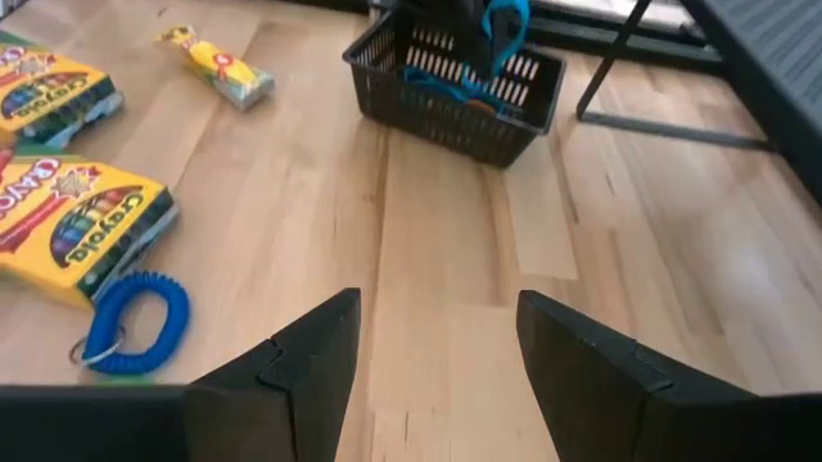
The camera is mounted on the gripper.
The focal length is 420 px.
Determine the lateral and vertical displacement of the end effector required to align it with the black bin at (403,42) in the tool frame.
=> Left 1.5 cm, up 8.5 cm
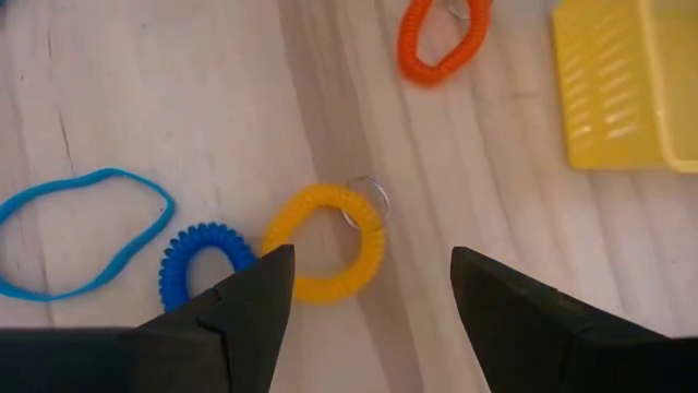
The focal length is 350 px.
Determine the lateral and vertical displacement of the end effector required to align it with the yellow bin at (626,39) in the tool frame.
=> Right 10.3 cm, up 6.6 cm
